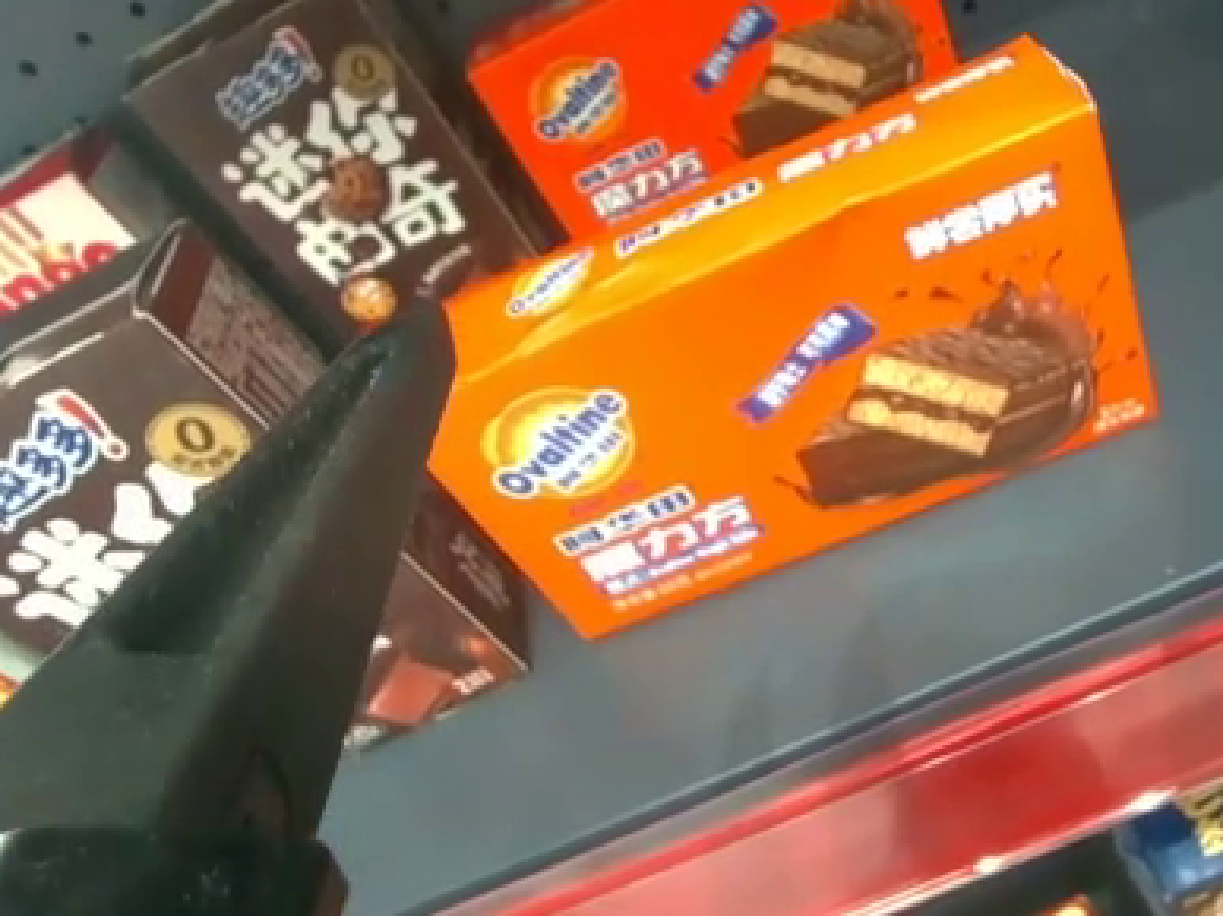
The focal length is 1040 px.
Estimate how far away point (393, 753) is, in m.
0.31
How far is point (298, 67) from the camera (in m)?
0.36
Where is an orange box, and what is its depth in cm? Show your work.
Location: (829, 345)
Edges: (467, 506), (1115, 215)
Apparent size = sqrt((1115 - 467)^2 + (506 - 215)^2) = 710 px
Physical size: about 17.1 cm
Depth = focal length * physical size / apparent size = 1040 * 17.1 / 710 = 25.0 cm
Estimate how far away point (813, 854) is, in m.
0.25
